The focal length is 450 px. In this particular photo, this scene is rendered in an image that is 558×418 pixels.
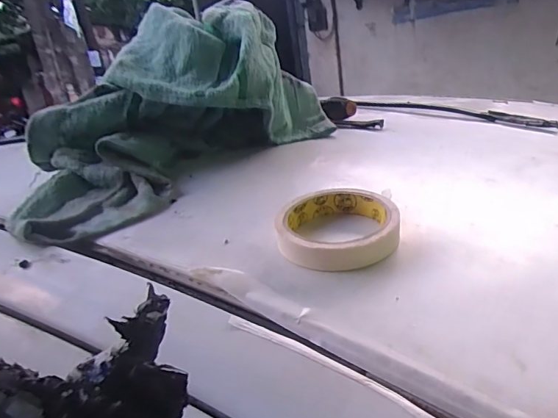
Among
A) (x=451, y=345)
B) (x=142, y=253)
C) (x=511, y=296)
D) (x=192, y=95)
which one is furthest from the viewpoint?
(x=192, y=95)

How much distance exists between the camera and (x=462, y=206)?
1.239 feet

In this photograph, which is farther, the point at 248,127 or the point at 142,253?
the point at 248,127

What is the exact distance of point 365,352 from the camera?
0.819 feet

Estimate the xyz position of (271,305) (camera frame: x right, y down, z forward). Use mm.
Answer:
(-4, 63, 293)

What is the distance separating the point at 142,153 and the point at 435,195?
0.305 metres

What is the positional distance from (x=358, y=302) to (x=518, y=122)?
0.484 metres

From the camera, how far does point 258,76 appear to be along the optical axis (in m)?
0.492

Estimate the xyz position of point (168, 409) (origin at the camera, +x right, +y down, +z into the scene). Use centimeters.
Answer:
(-3.5, 6.5, 14.8)

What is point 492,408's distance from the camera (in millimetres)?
205

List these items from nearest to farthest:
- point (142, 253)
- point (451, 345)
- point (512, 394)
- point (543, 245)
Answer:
point (512, 394) < point (451, 345) < point (543, 245) < point (142, 253)

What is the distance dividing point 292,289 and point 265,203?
0.135 m

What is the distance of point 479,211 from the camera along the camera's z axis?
36.7 cm

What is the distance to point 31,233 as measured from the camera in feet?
1.332

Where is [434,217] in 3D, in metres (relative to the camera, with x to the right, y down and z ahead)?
(0.130, 0.007, 0.364)

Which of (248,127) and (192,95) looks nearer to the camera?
(192,95)

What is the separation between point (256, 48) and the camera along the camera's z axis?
512 millimetres

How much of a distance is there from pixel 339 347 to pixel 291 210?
13.6 centimetres

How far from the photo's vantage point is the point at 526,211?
36.4cm

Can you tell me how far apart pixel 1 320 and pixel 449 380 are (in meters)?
0.328

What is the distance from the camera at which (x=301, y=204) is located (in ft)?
1.225

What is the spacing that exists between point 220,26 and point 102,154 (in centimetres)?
20.2

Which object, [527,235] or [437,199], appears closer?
[527,235]
